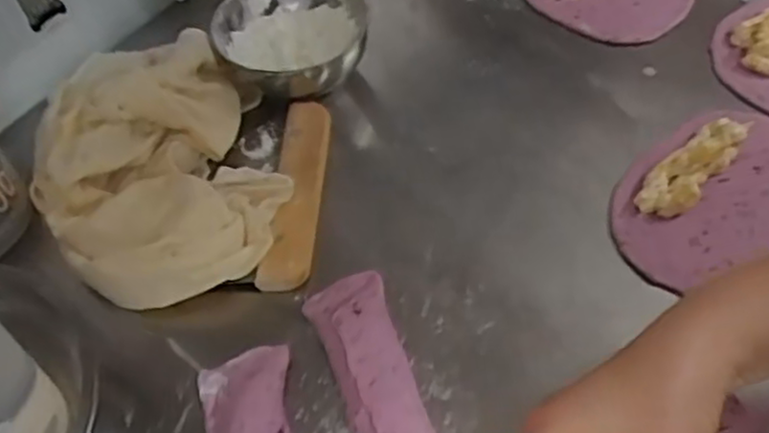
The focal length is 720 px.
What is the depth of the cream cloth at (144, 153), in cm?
45.4
